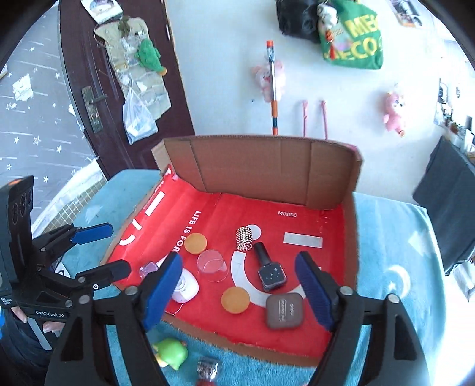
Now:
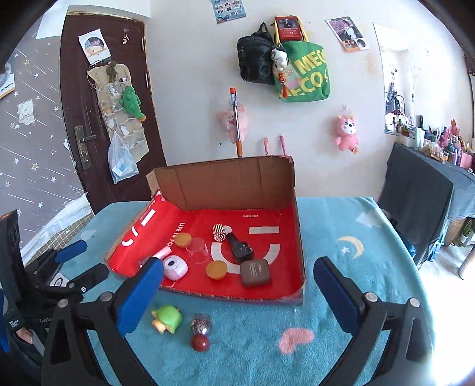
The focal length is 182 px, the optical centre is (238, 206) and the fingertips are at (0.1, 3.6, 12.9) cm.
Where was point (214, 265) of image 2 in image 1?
[233, 295]
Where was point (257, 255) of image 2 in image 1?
[290, 284]
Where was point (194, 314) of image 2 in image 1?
[202, 355]
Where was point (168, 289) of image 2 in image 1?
[171, 317]
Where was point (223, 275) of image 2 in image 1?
[243, 309]
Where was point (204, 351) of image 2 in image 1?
out of view
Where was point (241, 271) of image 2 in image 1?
[267, 306]
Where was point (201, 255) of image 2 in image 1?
[217, 271]
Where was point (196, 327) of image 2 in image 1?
[203, 372]
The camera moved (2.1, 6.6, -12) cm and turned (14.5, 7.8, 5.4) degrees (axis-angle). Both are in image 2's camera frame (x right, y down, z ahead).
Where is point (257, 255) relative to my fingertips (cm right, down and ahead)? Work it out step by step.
Match in image 1: (290, 284)
Lens distortion: small
With the camera's turn undone = (290, 284) rotated by (-14.5, -7.8, -5.4) degrees = (280, 337)
Shift in y = 337 − 255 = 82 px
Pixels from centre = 337 − 206 = 131 px
Depth = (focal length × move down − pixels from centre × move ahead) / shift = (182 × 6.6 − 131 × (-12)) / 82 = (1201.2 − (-1572)) / 82 = 2773.2 / 82 = 33.8 cm
Right of the camera ≈ 3.6 cm
Down from the camera ≈ 9.5 cm
From the fingertips = (right, down, depth) − fingertips = (3.6, 9.5, 33.8) − (0.1, 3.6, 12.9) = (3.5, 5.9, 20.9) cm
Would closing now pinch that exact spot? no
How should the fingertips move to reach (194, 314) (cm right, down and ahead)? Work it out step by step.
Match in image 1: (202, 355)
Lens distortion: too large to triangulate
Estimated depth ≈ 21.9 cm
Right of the camera ≈ -6.2 cm
Down from the camera ≈ 15.3 cm
From the fingertips = (right, down, depth) − fingertips = (-6.2, 15.3, 21.9) − (0.1, 3.6, 12.9) = (-6.3, 11.7, 9.0) cm
Would closing now pinch that exact spot? no
